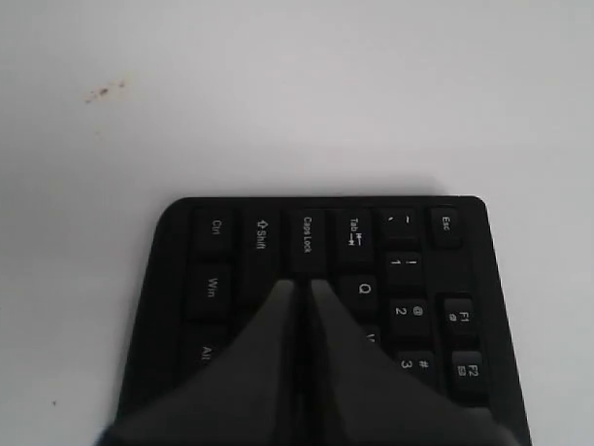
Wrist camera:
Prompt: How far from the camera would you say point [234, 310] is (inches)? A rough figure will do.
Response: Approximately 7 inches.

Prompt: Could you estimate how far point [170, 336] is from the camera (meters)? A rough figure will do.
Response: I'd estimate 0.18 meters.

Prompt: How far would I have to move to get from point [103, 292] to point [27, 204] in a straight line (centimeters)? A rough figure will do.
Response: ~6 centimeters

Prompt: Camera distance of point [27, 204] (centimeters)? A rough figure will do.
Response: 22 centimeters, roughly.

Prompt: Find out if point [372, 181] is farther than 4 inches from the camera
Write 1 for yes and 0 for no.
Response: 1

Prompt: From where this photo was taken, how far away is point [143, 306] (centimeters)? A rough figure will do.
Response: I'd say 19 centimeters.

